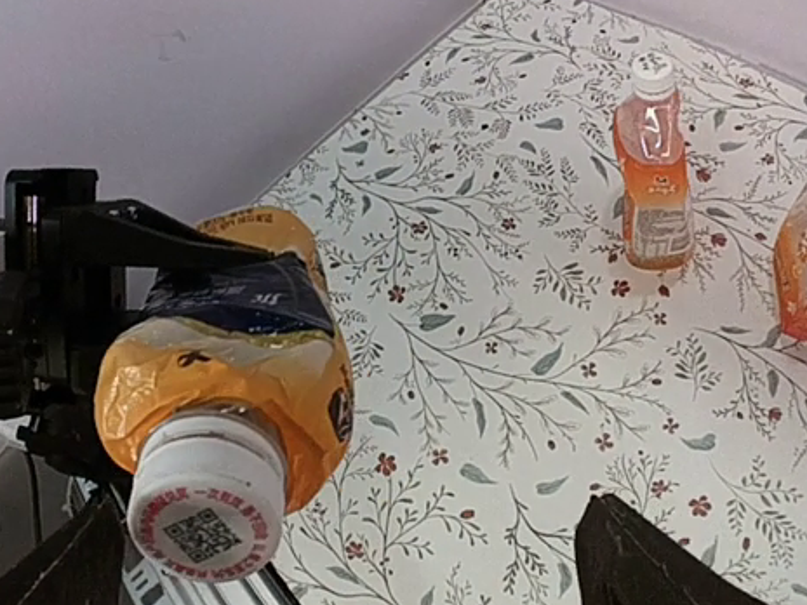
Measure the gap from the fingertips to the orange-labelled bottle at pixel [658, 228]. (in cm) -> 38.0 centimetres
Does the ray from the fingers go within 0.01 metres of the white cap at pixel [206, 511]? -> No
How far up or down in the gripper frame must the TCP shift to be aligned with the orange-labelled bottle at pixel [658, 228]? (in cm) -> Down: 7.5 centimetres
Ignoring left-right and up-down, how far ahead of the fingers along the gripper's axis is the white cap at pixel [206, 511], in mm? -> 5 millimetres
